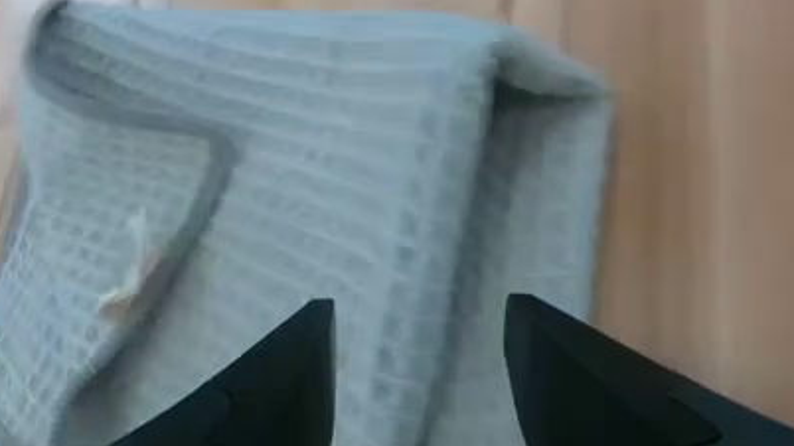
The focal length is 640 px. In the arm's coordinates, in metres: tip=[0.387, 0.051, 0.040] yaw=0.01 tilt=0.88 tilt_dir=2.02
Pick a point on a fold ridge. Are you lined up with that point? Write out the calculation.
Fold ridge: at (411, 338)
Where the gripper would land, going straight down: (493, 367)
Error right in the image ≈ -0.015 m
Error up in the image ≈ 0.006 m
Image right, in the arm's axes = (cos(yaw), sin(yaw)) = (cos(0.01), sin(0.01)) = (1.000, 0.010)
Image up, in the arm's axes = (-sin(yaw), cos(yaw)) = (-0.010, 1.000)
Move = error right × image right + error up × image up = -0.015 × (1.000, 0.010) + 0.006 × (-0.010, 1.000) = (-0.015, 0.006) m
New position = tip + move = (0.387, 0.051) + (-0.015, 0.006) = (0.372, 0.057) m
Distance to move = √((-0.015)² + 0.006²) = 0.016 m
Lined up (within 0.02 m)? 0.016 < 0.02, so yes
